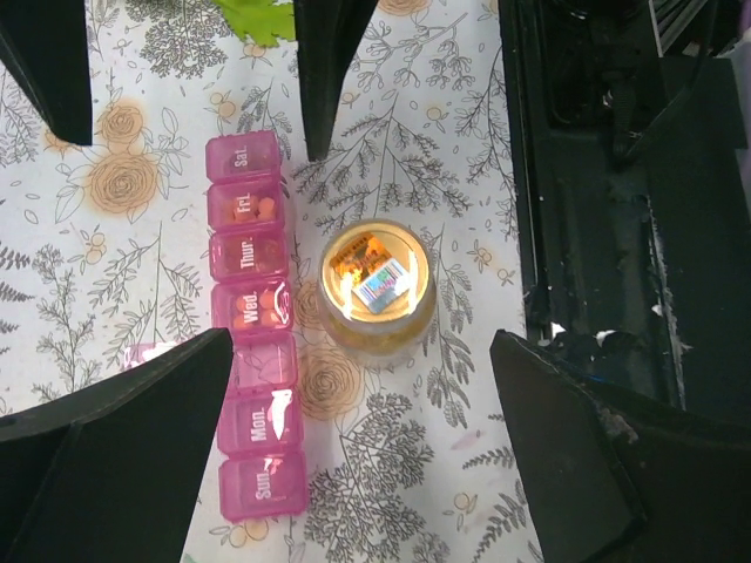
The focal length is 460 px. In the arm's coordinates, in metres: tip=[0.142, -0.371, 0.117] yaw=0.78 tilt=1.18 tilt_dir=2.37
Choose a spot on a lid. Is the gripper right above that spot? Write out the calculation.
Lid: at (377, 278)
Where the gripper would land: (364, 354)
Offset right in the picture ≈ 0.005 m
Offset up in the picture ≈ 0.022 m
Picture right, in the arm's axes = (cos(yaw), sin(yaw)) = (cos(0.78), sin(0.78)) = (0.711, 0.703)
Picture up, in the arm's axes = (-sin(yaw), cos(yaw)) = (-0.703, 0.711)
Move = offset right * picture right + offset up * picture up = 0.005 * (0.711, 0.703) + 0.022 * (-0.703, 0.711) = (-0.012, 0.019) m
New position = tip + move = (0.142, -0.371) + (-0.012, 0.019) = (0.130, -0.352) m
Distance to move = sqrt((-0.012)^2 + 0.019^2) = 0.022 m
Lined up (within 0.02 m)? 0.022 >= 0.02, so no
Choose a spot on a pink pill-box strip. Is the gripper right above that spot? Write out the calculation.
Pink pill-box strip: at (259, 431)
Where the gripper would land: (364, 354)
Offset right in the picture ≈ -0.050 m
Offset up in the picture ≈ -0.028 m
Picture right, in the arm's axes = (cos(yaw), sin(yaw)) = (cos(0.78), sin(0.78)) = (0.711, 0.703)
Picture up, in the arm's axes = (-sin(yaw), cos(yaw)) = (-0.703, 0.711)
Move = offset right * picture right + offset up * picture up = -0.050 * (0.711, 0.703) + (-0.028) * (-0.703, 0.711) = (-0.016, -0.055) m
New position = tip + move = (0.142, -0.371) + (-0.016, -0.055) = (0.126, -0.426) m
Distance to move = sqrt((-0.016)^2 + (-0.055)^2) = 0.057 m
Lined up (within 0.02 m)? 0.057 >= 0.02, so no
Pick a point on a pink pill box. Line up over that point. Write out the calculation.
Pink pill box: at (236, 157)
Where the gripper would land: (364, 354)
Offset right in the picture ≈ -0.073 m
Offset up in the picture ≈ 0.114 m
Picture right, in the arm's axes = (cos(yaw), sin(yaw)) = (cos(0.78), sin(0.78)) = (0.711, 0.703)
Picture up, in the arm's axes = (-sin(yaw), cos(yaw)) = (-0.703, 0.711)
Move = offset right * picture right + offset up * picture up = -0.073 * (0.711, 0.703) + 0.114 * (-0.703, 0.711) = (-0.132, 0.030) m
New position = tip + move = (0.142, -0.371) + (-0.132, 0.030) = (0.010, -0.341) m
Distance to move = sqrt((-0.132)^2 + 0.030^2) = 0.135 m
Lined up before the move (within 0.02 m)? 0.135 >= 0.02, so no
